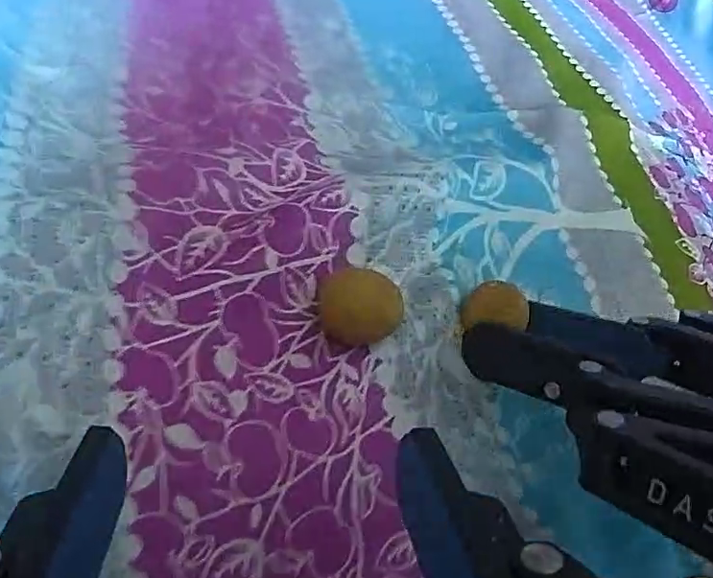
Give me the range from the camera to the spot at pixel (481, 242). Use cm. Approximately 22.1cm.
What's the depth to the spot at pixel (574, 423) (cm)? About 14.0cm from the camera.
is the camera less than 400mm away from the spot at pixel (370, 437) Yes
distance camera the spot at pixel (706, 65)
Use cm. It's roughly 50.2cm from the lens.
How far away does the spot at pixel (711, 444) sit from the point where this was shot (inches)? Approximately 4.4in.
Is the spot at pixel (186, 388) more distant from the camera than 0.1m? Yes
